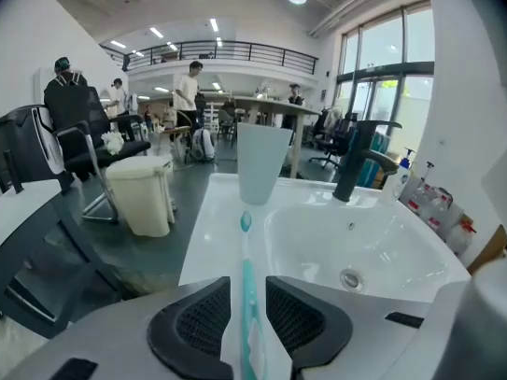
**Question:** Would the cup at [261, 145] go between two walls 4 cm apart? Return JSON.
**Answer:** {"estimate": false}

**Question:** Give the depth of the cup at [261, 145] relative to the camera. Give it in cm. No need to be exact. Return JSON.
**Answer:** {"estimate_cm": 17}

